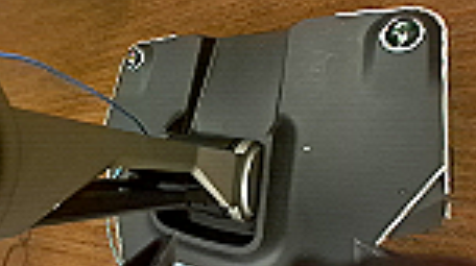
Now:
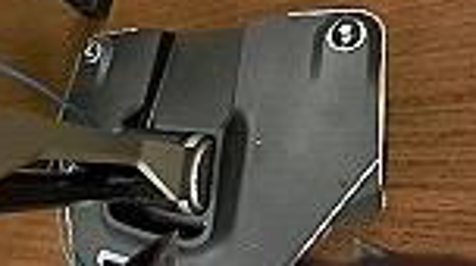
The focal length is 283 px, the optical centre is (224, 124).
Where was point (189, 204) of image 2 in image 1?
[239, 211]
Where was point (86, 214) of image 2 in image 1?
[133, 218]
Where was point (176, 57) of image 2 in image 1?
[217, 62]
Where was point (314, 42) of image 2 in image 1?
[366, 42]
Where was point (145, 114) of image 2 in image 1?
[188, 120]
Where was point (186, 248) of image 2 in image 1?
[235, 255]
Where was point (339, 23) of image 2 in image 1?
[394, 22]
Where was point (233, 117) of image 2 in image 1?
[280, 123]
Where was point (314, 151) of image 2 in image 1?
[370, 159]
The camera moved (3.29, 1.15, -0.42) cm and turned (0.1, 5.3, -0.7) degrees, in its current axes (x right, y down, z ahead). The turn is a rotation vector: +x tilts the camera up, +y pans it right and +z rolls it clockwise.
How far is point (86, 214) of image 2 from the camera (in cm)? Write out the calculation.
Same point in image 1: (133, 218)
Lens distortion: small
Corrected for the turn = (133, 218) rotated by (-0.1, -5.3, 0.7) degrees = (102, 221)
Parallax in x = 102 − 86 = 16 px
Pixels from centre = 102 − 224 = -122 px
Depth = (focal length × move right − pixels from centre × move ahead) ÷ parallax = (283 × 3.29 − (-122) × (-0.42)) ÷ 16 = (931.07 − 51.24) ÷ 16 = 879.83 ÷ 16 = 55.0 cm
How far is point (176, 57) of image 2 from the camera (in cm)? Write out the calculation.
Same point in image 1: (217, 62)
Lens distortion: small
Corrected for the turn = (217, 62) rotated by (-0.1, -5.3, 0.7) degrees = (191, 62)
Parallax in x = 191 − 176 = 15 px
Pixels from centre = 191 − 224 = -33 px
Depth = (focal length × move right − pixels from centre × move ahead) ÷ parallax = (283 × 3.29 − (-33) × (-0.42)) ÷ 15 = (931.07 − 13.86) ÷ 15 = 917.21 ÷ 15 = 61.1 cm
